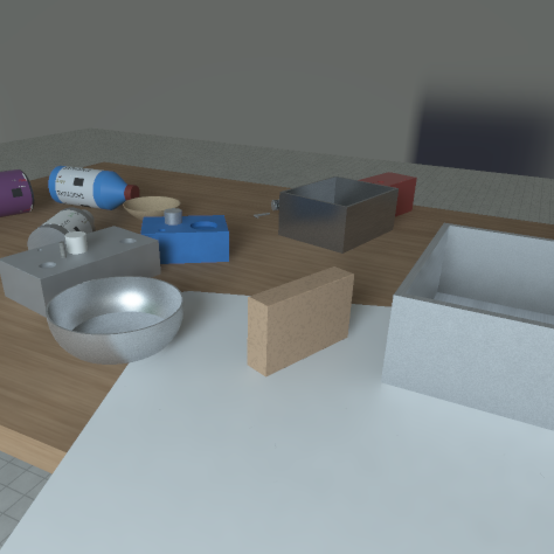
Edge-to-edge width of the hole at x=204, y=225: 39 millimetres
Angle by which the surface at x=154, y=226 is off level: 1 degree
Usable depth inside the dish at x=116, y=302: 38 millimetres
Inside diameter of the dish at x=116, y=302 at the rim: 130 millimetres
